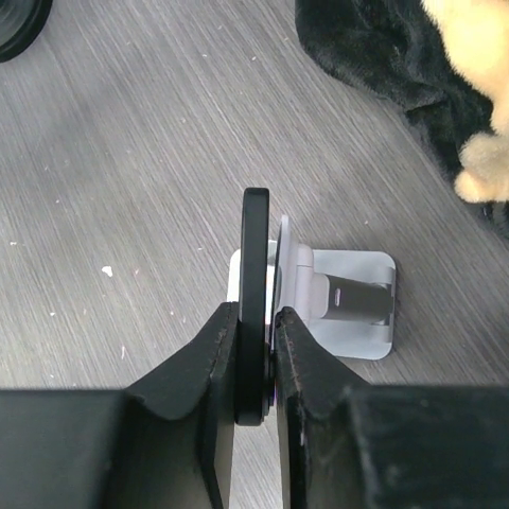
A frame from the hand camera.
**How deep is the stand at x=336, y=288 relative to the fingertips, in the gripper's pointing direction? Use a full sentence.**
Projected onto the approach axis, the distance from the fingertips to the stand at x=336, y=288 comes to 0.053 m.

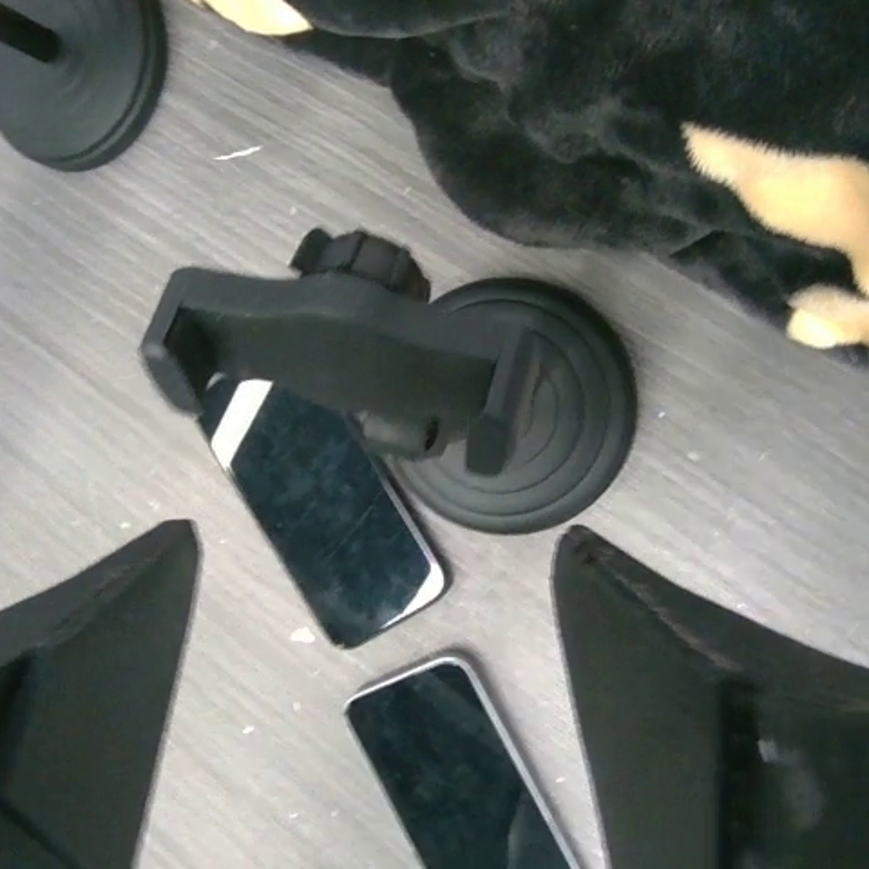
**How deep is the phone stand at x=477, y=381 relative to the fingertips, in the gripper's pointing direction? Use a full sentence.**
Projected onto the approach axis, the distance from the fingertips to the phone stand at x=477, y=381 comes to 0.025 m.

